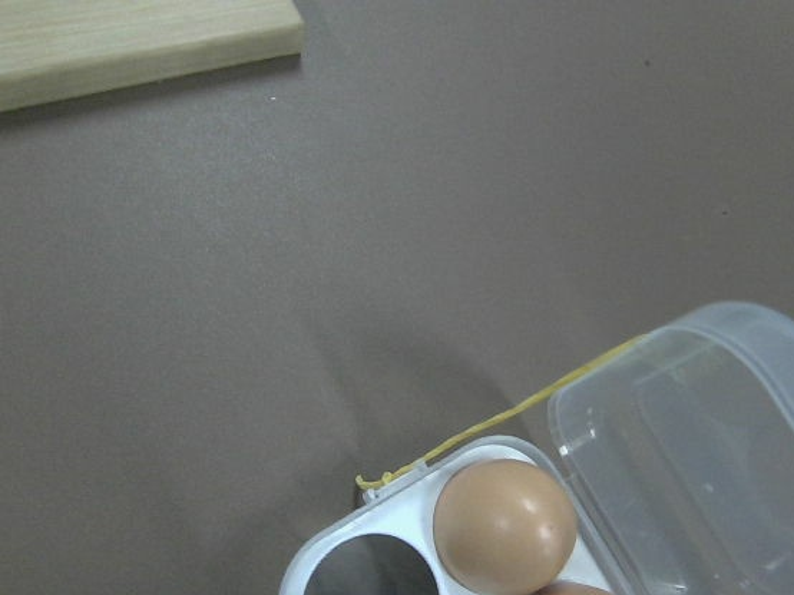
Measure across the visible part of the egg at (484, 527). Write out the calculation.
True size: about 4.4 cm
Edges: (433, 527), (576, 527)
Size in the image = 576 - 433 = 143 px
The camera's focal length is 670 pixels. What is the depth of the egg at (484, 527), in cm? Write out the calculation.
Distance = focal length * true size / size in the image = 670 * 4.4 / 143 = 20.6 cm
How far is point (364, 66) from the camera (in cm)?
30.6
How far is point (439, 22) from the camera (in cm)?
33.1
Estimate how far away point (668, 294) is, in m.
0.320
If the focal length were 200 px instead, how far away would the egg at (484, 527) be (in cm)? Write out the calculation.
Distance = focal length * true size / size in the image = 200 * 4.4 / 143 = 6.2 cm
